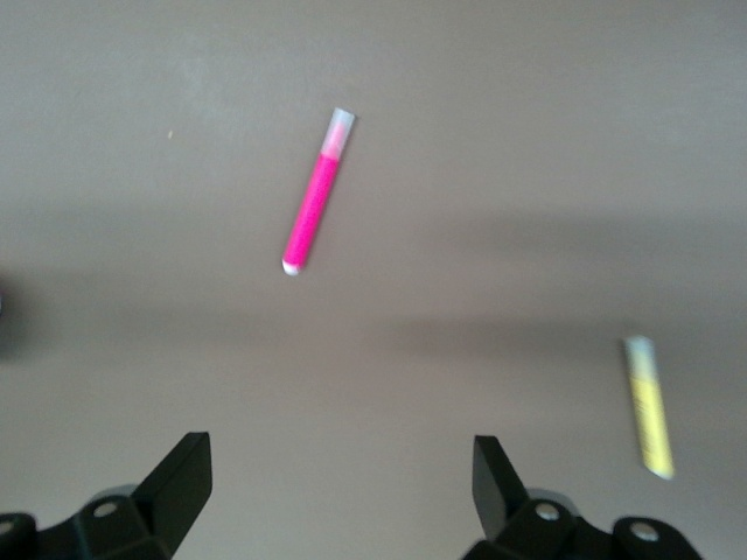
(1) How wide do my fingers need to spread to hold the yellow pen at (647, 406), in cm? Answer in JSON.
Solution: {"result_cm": 2.4}
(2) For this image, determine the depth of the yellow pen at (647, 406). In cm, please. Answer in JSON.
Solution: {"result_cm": 38.3}
